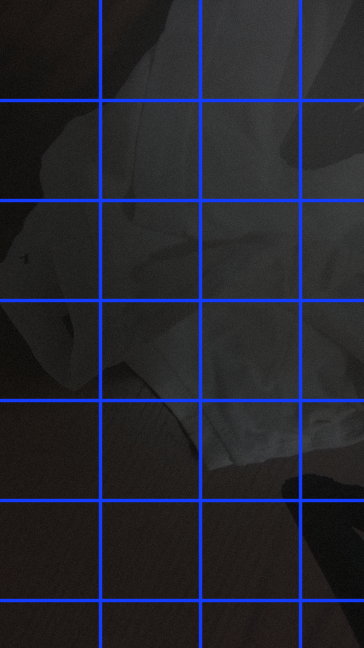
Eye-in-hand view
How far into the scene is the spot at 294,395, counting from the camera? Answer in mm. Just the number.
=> 185
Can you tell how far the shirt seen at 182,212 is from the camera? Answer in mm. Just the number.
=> 138
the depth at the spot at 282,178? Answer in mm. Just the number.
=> 156
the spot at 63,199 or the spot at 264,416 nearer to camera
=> spot at 63,199
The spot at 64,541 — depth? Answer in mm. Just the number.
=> 144
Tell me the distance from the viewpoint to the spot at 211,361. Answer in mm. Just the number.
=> 162
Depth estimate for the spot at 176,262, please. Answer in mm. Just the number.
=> 135
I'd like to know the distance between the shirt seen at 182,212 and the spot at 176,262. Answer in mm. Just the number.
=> 22
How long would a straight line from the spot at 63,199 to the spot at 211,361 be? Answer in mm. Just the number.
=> 96
